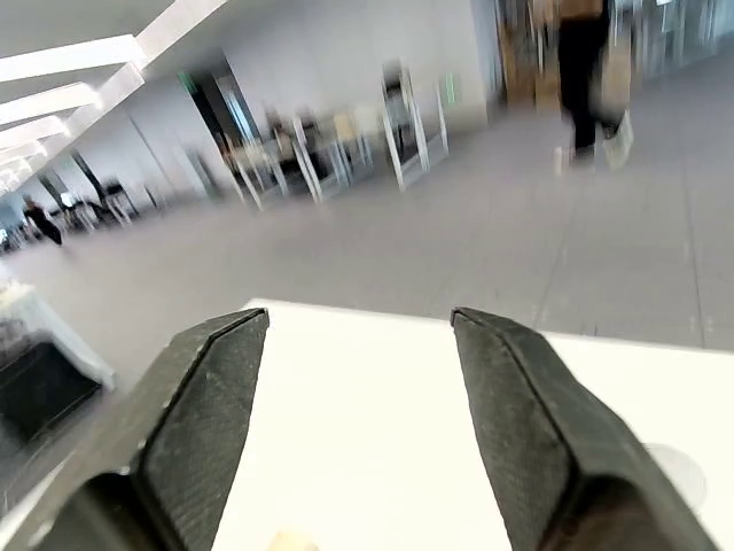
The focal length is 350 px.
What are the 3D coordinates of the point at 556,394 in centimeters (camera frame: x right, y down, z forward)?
(3.3, 1.6, 5.9)

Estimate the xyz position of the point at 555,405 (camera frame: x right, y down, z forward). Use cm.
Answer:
(3.2, 1.7, 5.7)

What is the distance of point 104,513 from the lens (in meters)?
0.06

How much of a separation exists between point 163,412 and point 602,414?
0.237 ft

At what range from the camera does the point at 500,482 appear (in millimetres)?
74

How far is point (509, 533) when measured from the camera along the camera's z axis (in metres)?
0.07

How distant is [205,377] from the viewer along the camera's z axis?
65 mm

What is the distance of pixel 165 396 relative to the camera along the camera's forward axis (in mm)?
58

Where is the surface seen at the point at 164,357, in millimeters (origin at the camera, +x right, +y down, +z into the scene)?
(-38, 11, 67)

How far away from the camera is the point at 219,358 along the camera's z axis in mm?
69

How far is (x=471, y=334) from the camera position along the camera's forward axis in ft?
0.28

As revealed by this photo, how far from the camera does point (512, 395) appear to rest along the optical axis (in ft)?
0.21

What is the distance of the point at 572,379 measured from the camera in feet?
0.21
